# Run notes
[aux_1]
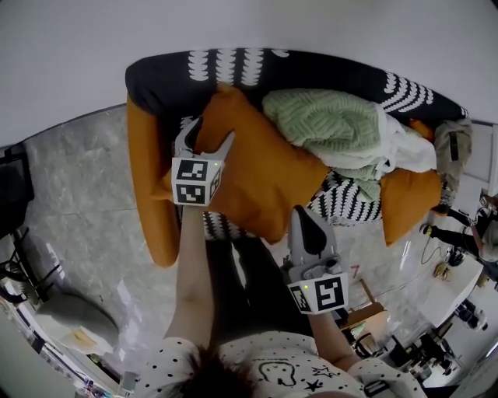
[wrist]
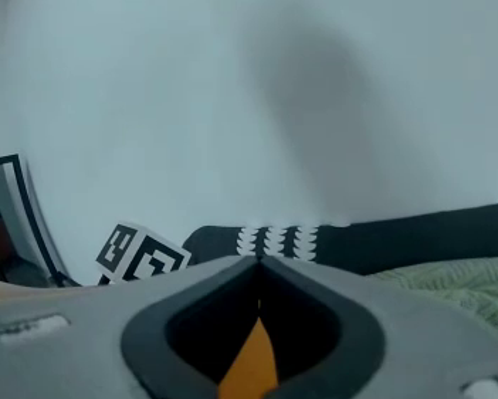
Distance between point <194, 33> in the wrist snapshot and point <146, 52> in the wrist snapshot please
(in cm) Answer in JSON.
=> {"result_cm": 16}
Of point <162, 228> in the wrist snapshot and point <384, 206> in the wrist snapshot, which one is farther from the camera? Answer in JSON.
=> {"result": "point <162, 228> in the wrist snapshot"}
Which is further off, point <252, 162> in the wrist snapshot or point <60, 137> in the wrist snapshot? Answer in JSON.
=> {"result": "point <60, 137> in the wrist snapshot"}
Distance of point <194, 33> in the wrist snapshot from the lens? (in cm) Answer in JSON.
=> {"result_cm": 40}
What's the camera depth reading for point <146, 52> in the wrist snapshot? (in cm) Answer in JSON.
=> {"result_cm": 45}
